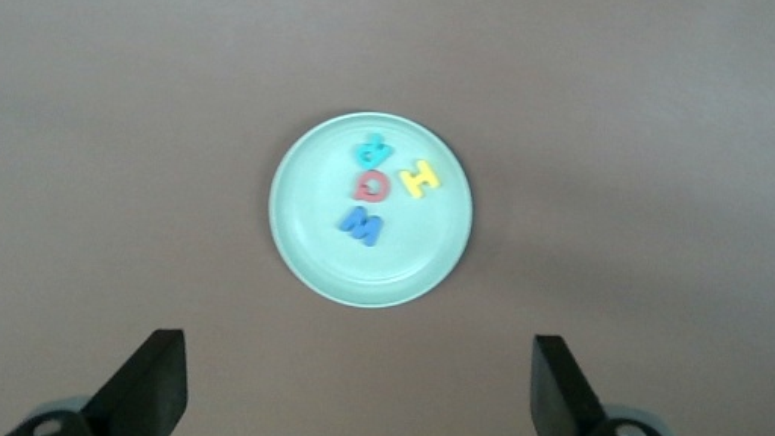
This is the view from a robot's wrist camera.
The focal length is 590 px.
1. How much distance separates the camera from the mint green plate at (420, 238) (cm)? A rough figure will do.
Roughly 61 cm.
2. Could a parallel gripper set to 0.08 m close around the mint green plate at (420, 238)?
No
